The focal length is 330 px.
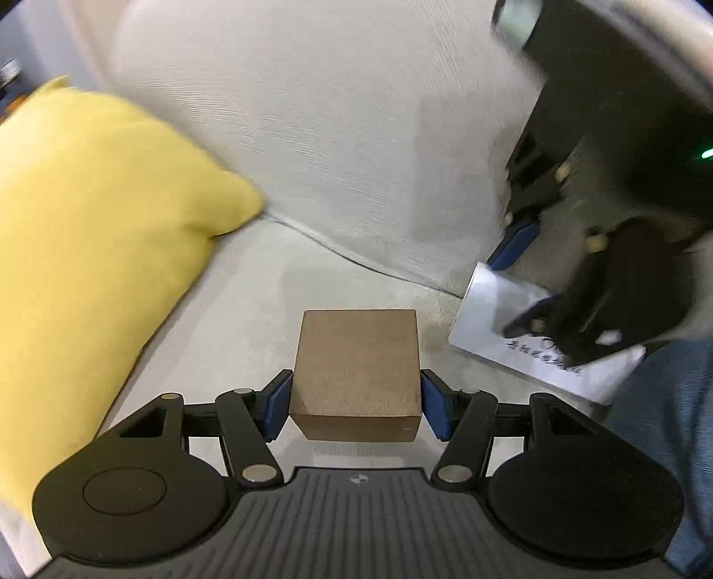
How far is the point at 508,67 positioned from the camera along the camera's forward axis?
13.9 centimetres

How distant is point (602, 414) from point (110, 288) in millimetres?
400

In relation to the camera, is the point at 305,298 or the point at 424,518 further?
the point at 305,298

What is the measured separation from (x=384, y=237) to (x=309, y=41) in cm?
17.2

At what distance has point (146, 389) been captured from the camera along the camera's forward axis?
22.1cm

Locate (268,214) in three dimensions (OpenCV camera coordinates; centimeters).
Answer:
(-8.7, -8.1, 30.9)

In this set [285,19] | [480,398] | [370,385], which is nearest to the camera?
[480,398]

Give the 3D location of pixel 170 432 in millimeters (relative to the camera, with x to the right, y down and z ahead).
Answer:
(-47, 34, 69)

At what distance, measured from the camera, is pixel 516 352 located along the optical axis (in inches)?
8.02

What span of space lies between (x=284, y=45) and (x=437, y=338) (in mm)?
253

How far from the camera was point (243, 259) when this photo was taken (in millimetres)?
277

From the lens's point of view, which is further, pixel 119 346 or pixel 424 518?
pixel 119 346

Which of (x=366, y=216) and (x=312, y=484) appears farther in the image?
(x=366, y=216)

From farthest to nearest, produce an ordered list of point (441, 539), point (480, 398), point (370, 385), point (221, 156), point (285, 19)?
1. point (221, 156)
2. point (285, 19)
3. point (370, 385)
4. point (480, 398)
5. point (441, 539)

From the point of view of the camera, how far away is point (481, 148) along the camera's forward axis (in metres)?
0.185

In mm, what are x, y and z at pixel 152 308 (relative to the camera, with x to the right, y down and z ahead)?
(-178, 10, 245)

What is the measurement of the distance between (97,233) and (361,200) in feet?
0.747

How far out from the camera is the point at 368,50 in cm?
17.3

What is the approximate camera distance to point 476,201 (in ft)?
0.698

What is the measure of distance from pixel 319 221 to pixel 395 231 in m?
0.073

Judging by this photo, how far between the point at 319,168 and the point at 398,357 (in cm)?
19.3

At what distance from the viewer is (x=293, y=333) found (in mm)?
237

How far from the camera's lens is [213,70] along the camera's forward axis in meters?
0.241
